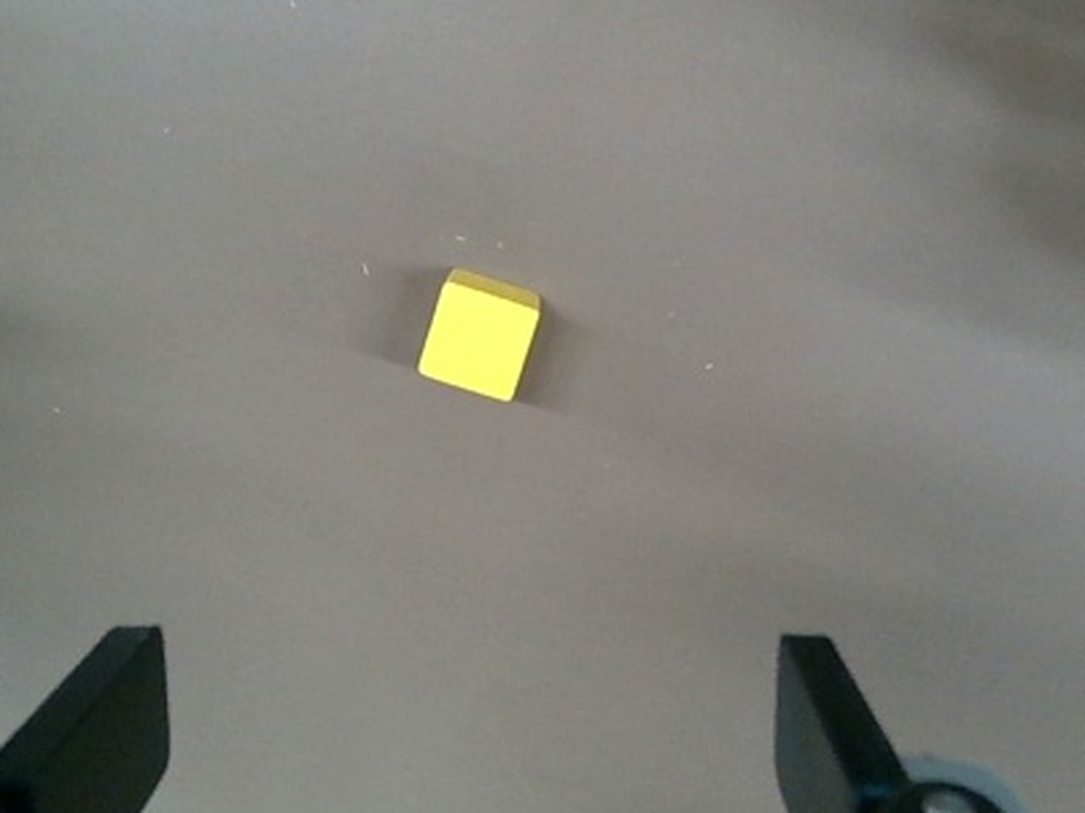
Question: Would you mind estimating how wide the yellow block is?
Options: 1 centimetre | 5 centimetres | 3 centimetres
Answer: 5 centimetres

